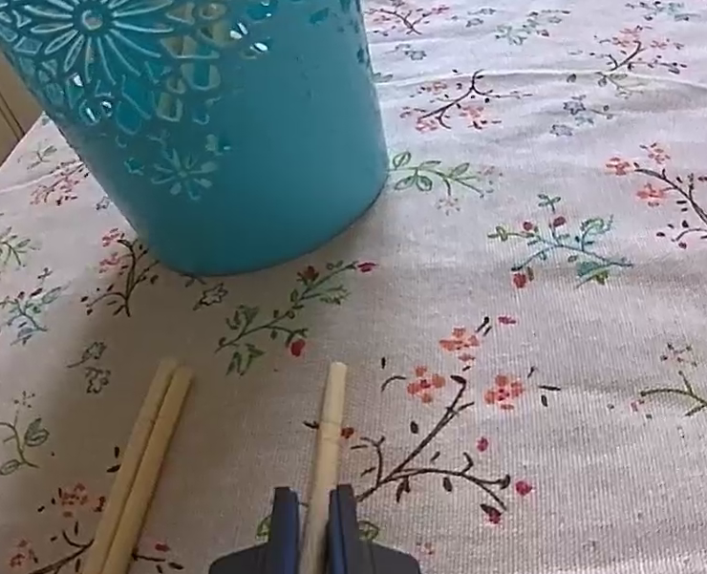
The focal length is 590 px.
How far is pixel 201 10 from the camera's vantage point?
0.129m

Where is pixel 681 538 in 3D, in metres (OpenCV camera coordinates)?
(0.069, 0.049, 0.099)

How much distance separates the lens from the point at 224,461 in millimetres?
142

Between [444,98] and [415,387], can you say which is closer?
[415,387]

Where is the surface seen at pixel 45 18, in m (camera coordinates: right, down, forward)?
(-0.075, -0.070, 0.122)

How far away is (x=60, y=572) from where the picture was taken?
0.126 meters

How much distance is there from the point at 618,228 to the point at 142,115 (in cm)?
14.1

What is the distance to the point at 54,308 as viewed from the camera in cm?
20.9

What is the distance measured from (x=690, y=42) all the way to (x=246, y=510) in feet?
0.955

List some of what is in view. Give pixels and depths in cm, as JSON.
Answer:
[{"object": "bin", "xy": [165, 41], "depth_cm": 13.2}]

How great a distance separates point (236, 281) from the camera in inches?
7.58

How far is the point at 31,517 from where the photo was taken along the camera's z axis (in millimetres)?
140

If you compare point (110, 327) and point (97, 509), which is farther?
point (110, 327)

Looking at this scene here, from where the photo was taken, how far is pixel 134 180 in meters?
0.167

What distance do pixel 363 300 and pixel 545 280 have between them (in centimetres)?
5.3

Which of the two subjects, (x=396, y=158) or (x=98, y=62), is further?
(x=396, y=158)

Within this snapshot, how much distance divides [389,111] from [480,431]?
0.161 m

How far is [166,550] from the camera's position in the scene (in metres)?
0.126
